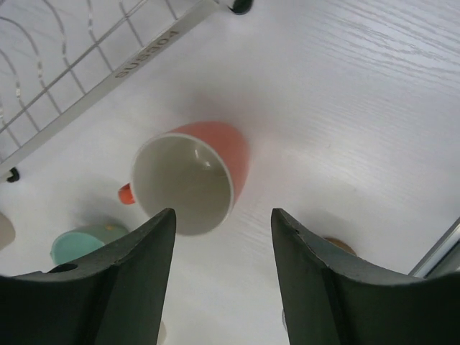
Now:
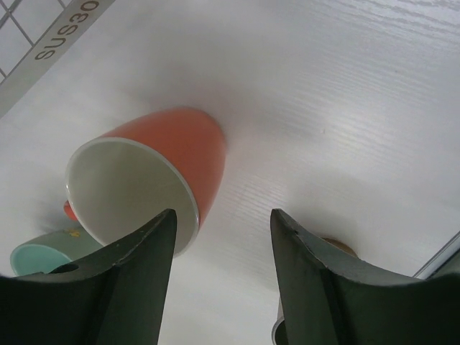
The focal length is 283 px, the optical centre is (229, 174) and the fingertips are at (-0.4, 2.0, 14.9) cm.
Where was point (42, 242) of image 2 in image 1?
[83, 231]
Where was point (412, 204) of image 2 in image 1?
[405, 211]
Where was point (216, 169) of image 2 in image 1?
[242, 173]
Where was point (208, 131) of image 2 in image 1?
[236, 141]
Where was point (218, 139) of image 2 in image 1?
[244, 149]
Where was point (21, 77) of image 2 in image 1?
[96, 93]
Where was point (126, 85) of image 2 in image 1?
[169, 102]
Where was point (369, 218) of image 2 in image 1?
[367, 221]
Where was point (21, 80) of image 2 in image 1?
[94, 96]
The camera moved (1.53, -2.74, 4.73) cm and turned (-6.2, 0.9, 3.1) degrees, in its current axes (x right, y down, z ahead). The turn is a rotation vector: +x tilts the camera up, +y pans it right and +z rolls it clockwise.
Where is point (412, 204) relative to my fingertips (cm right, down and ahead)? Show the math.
Match in image 1: (405, 211)
Lens distortion: small
Corrected for the turn = (405, 211) rotated by (6.2, -0.9, -3.1) degrees = (399, 171)
Parallax in y = 171 - 204 = -33 px
Pixels from centre = 171 - 174 = -3 px
Depth = (focal length * move down - pixels from centre * move ahead) / parallax = (283 * (-2.74) - (-3) * 4.73) / (-33) = (-775.42 - (-14.19)) / (-33) = -761.23 / (-33) = 23.1 cm
Right of the camera: about 15.2 cm
Down from the camera: about 2.5 cm
Offset = (right, down, depth) - fingertips = (15.2, 2.5, 23.1) - (-0.4, 2.0, 14.9) = (15.6, 0.5, 8.2) cm
Is that point where the fingertips would close? no
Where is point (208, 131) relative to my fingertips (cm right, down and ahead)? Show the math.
Match in image 1: (236, 141)
Lens distortion: small
Corrected for the turn = (236, 141) rotated by (6.2, -0.9, -3.1) degrees = (229, 109)
Parallax in y = 109 - 131 = -22 px
Pixels from centre = 109 - 174 = -65 px
Depth = (focal length * move down - pixels from centre * move ahead) / parallax = (283 * (-2.74) - (-65) * 4.73) / (-22) = (-775.42 - (-307.45)) / (-22) = -467.97 / (-22) = 21.3 cm
Right of the camera = (x - centre x) * depth / focal length = (208 - 229) * 21.3 / 283 = -1.6 cm
Down from the camera = (y - centre y) * depth / focal length = (131 - 174) * 21.3 / 283 = -3.2 cm
Offset = (right, down, depth) - fingertips = (-1.6, -3.2, 21.3) - (-0.4, 2.0, 14.9) = (-1.2, -5.2, 6.4) cm
Is that point where the fingertips would close? no
